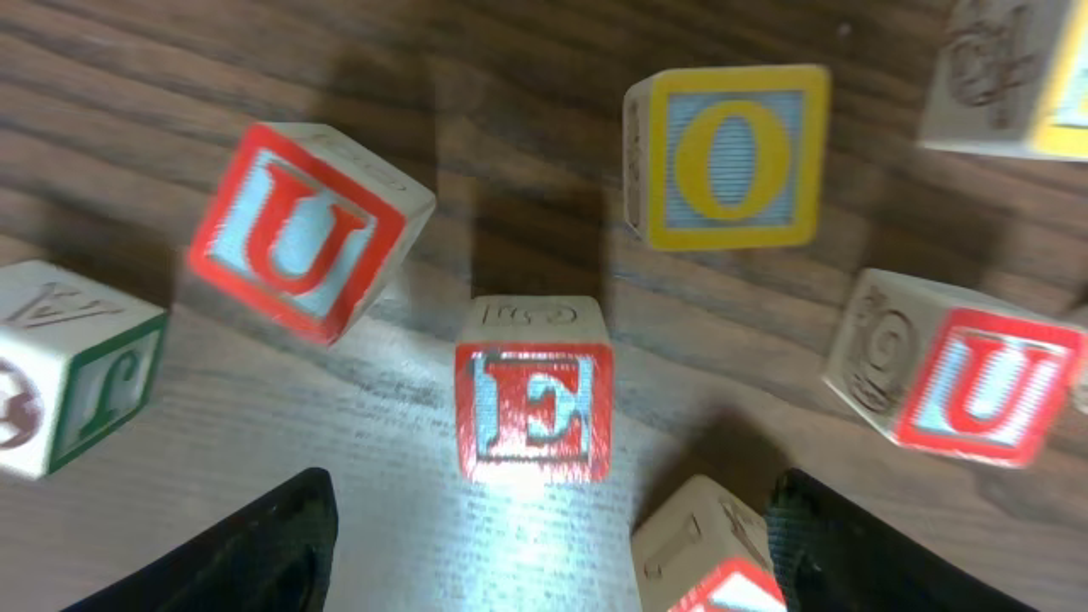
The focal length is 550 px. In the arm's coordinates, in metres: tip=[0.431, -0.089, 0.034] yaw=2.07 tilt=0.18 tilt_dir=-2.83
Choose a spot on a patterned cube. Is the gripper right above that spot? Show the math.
Patterned cube: at (80, 332)
Spot straight below the gripper: (541, 455)
Offset right in the picture ≈ -0.093 m
Offset up in the picture ≈ 0.022 m
Picture right, in the arm's axes = (cos(yaw), sin(yaw)) = (cos(2.07), sin(2.07)) = (-0.479, 0.878)
Picture up, in the arm's axes = (-sin(yaw), cos(yaw)) = (-0.878, -0.479)
Move = offset right × picture right + offset up × picture up = -0.093 × (-0.479, 0.878) + 0.022 × (-0.878, -0.479) = (0.025, -0.092) m
New position = tip + move = (0.431, -0.089) + (0.025, -0.092) = (0.456, -0.181) m
Length of the move = √(0.025² + (-0.092)²) = 0.095 m
Lined up (within 0.02 m)? 0.095 ≥ 0.02, so no
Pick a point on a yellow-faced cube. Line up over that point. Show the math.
Yellow-faced cube: at (723, 124)
Spot straight below the gripper: (541, 455)
Offset right in the picture ≈ 0.030 m
Offset up in the picture ≈ 0.062 m
Picture right, in the arm's axes = (cos(yaw), sin(yaw)) = (cos(2.07), sin(2.07)) = (-0.479, 0.878)
Picture up, in the arm's axes = (-sin(yaw), cos(yaw)) = (-0.878, -0.479)
Move = offset right × picture right + offset up × picture up = 0.030 × (-0.479, 0.878) + 0.062 × (-0.878, -0.479) = (-0.069, -0.003) m
New position = tip + move = (0.431, -0.089) + (-0.069, -0.003) = (0.362, -0.092) m
Length of the move = √((-0.069)² + (-0.003)²) = 0.069 m
Lined up before moving (within 0.02 m)? 0.069 ≥ 0.02, so no
